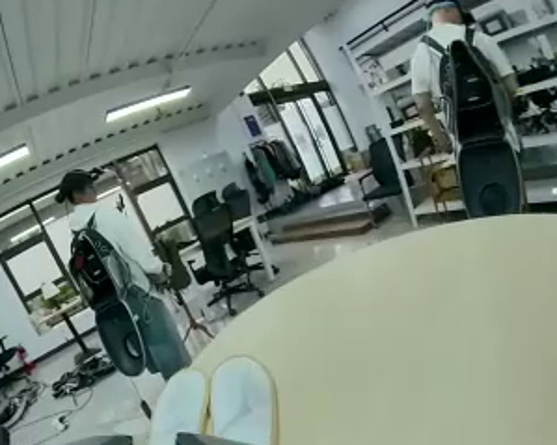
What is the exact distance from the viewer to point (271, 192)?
566.2 cm

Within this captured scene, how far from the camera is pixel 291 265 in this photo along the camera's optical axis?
353.2 cm

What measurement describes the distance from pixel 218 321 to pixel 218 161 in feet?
10.892

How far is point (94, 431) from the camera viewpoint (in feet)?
4.075

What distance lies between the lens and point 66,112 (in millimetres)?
2770

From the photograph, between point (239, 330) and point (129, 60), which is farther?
point (129, 60)

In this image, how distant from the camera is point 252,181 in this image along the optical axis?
5.550 meters

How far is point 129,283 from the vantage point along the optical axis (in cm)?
133.3

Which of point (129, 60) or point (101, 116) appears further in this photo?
point (101, 116)

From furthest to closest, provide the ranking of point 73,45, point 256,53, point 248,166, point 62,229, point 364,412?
point 248,166 → point 256,53 → point 62,229 → point 73,45 → point 364,412

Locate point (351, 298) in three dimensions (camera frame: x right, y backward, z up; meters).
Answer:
(0.160, -0.626, -0.154)

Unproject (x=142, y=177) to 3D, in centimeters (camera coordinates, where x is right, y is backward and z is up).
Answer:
(-210.6, -427.6, 81.0)

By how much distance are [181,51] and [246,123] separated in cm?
244.7

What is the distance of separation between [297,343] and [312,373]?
3.84 inches

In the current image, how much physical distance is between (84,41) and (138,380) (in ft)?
10.096

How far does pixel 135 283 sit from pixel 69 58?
7.644ft

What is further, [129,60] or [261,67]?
[261,67]

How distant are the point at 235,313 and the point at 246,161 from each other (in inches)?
142.32

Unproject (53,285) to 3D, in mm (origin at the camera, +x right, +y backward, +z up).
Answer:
(-2645, -2575, -673)

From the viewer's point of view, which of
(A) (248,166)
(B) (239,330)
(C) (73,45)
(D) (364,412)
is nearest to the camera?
(D) (364,412)

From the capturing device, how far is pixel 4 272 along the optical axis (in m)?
2.740

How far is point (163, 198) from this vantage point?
14.501 ft

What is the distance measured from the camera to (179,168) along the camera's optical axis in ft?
15.446
